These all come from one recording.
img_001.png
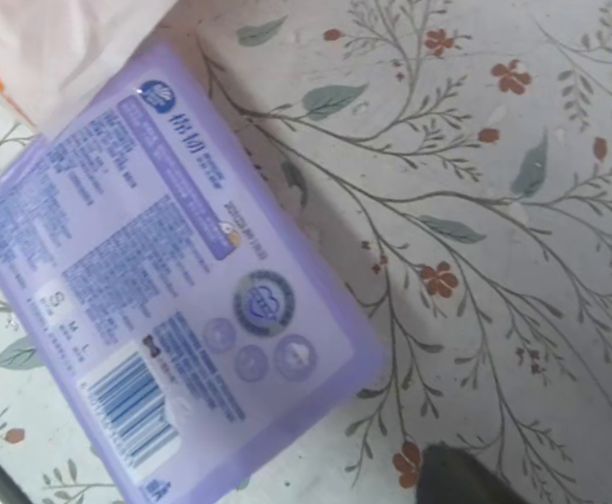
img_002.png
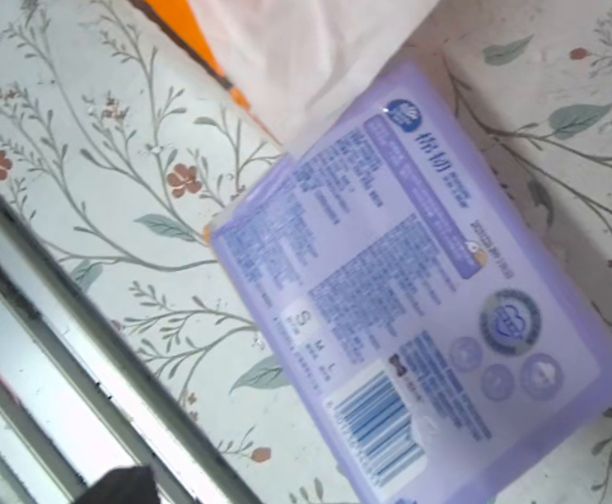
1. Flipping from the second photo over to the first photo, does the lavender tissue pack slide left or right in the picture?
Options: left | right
left
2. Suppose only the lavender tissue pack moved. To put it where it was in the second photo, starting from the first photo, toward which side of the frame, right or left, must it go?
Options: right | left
right
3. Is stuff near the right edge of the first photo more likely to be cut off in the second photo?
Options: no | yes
yes
